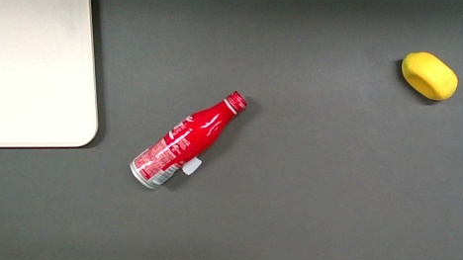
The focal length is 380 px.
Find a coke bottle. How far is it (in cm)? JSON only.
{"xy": [185, 140], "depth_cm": 53.3}
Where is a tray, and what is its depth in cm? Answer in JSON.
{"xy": [28, 53], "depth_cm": 57.0}
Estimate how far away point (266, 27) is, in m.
0.57
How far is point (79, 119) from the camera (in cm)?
58.1
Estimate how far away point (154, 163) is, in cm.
53.6
